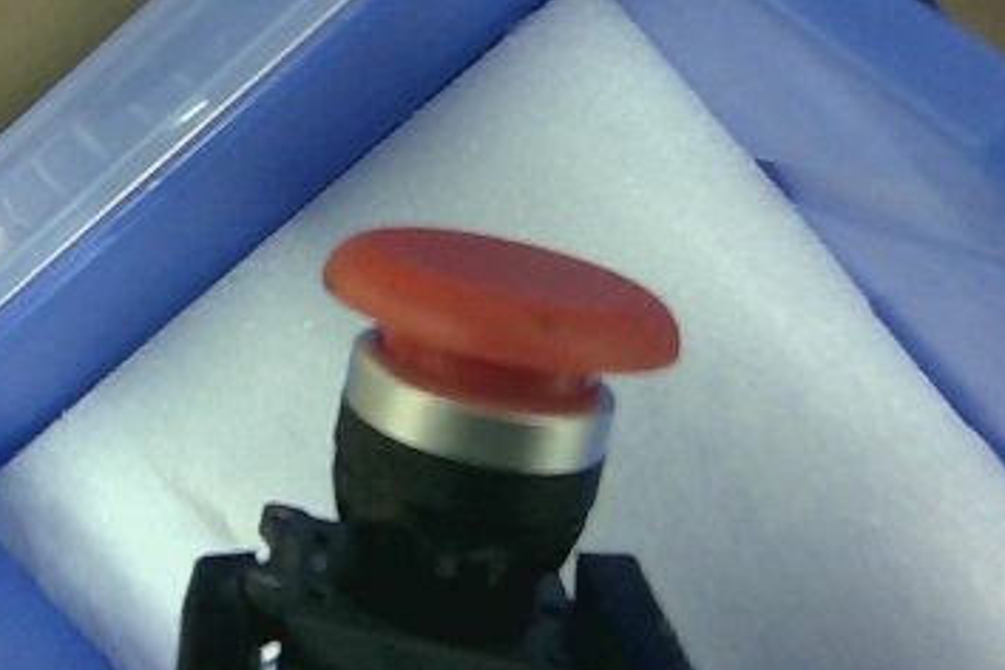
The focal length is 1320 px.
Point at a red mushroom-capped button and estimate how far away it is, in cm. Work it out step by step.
Pixel: (489, 322)
Opposite edges: (335, 294), (676, 351)
Span in pixels = √((676 − 335)² + (351 − 294)²) = 346 px
Actual span ≈ 3.9 cm
Distance = focal length × actual span ÷ span in pixels = 1320 × 3.9 ÷ 346 = 14.9 cm
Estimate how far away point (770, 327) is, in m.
0.276
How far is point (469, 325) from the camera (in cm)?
14.4
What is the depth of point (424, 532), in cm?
14.3
